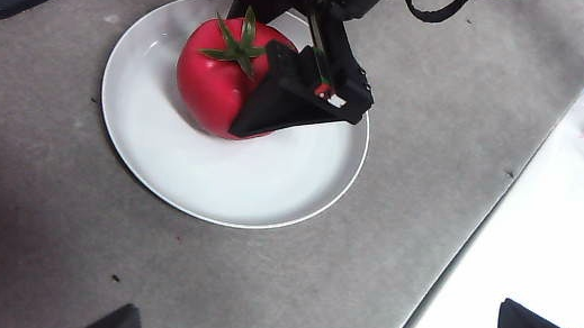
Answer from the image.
500 mm forward along the gripper axis — would that still leave it short of the plate near 212,185? Write 1 for yes and 0 for no. Answer: 0
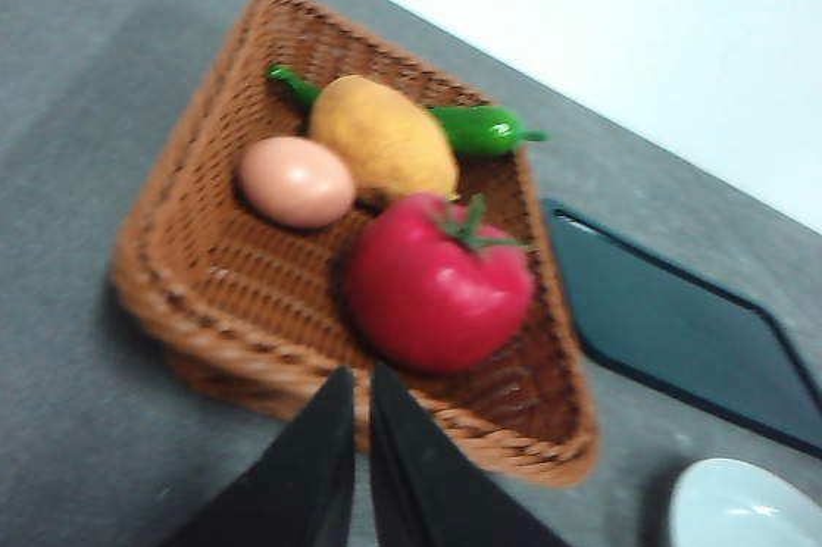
240 mm forward along the gripper axis — would that still leave it short of the tomato? Write 1 for yes and 0 for no. Answer: 0
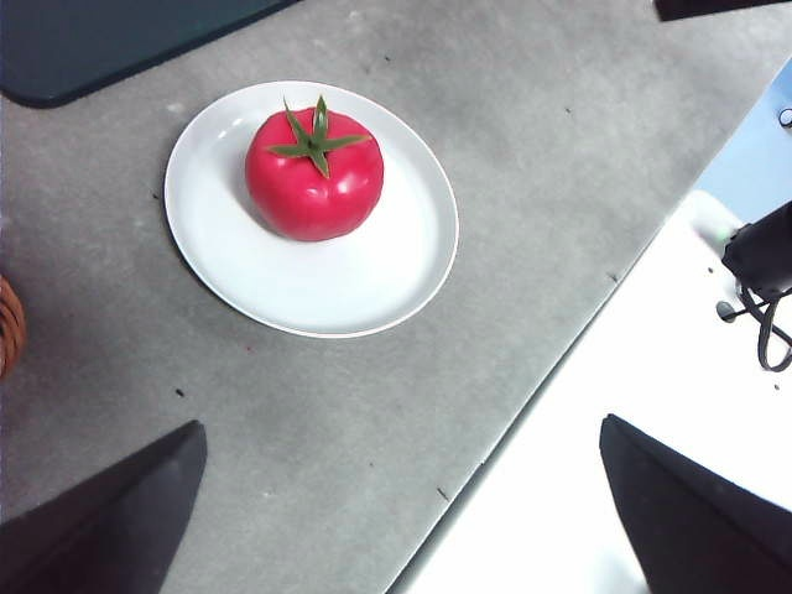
300 mm forward along the gripper axis — would that still leave it short of the tomato? Write 1 for yes and 0 for no. Answer: 0
